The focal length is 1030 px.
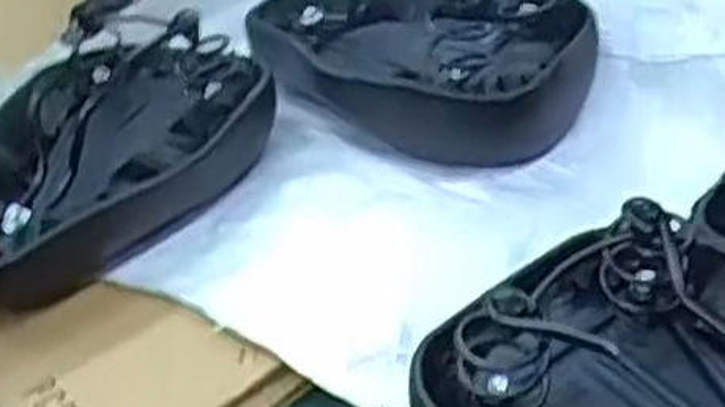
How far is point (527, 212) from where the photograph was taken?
702 millimetres

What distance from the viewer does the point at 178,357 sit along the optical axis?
0.583m

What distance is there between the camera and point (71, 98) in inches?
30.14

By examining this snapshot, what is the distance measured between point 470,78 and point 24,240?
304 millimetres

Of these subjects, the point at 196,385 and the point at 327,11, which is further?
the point at 327,11

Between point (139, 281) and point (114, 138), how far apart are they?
0.116 meters

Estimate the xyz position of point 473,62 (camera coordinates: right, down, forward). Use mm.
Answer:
(75, -96, 699)

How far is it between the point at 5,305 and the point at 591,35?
1.419ft

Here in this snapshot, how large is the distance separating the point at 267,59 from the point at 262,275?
0.655 ft

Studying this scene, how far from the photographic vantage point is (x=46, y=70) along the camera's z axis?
0.727m

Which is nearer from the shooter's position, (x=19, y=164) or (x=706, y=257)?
(x=706, y=257)

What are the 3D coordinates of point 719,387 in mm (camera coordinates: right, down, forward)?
(176, 91, 514)

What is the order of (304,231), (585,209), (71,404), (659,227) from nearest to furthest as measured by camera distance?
(659,227) → (71,404) → (304,231) → (585,209)

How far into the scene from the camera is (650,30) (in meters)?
0.775

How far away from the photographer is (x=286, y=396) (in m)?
0.567

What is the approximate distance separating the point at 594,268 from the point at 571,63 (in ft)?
0.592

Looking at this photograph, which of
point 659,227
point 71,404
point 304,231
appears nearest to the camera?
point 659,227

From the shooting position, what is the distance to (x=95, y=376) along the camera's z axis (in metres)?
0.584

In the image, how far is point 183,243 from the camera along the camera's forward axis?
26.79 inches

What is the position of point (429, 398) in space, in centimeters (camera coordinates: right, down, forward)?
(3.2, 9.4, 49.9)

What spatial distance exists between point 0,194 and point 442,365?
0.332m

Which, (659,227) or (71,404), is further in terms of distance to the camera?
(71,404)

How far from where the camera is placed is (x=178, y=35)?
70.1 cm
